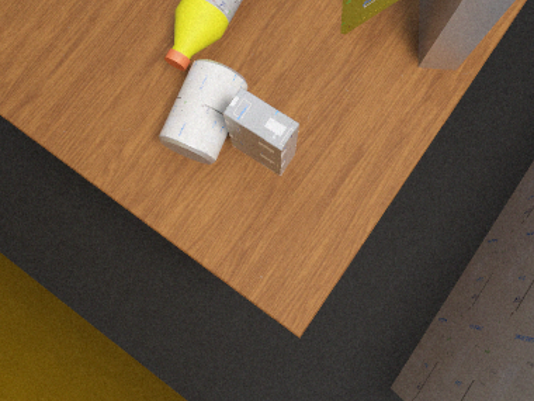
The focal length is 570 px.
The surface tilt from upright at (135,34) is 90 deg.
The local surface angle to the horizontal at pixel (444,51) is 90 deg.
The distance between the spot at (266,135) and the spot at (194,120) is 116 mm.
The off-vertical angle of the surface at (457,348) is 0 deg.
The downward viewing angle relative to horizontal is 82 deg.
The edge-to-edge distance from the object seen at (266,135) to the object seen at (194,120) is 7 mm.
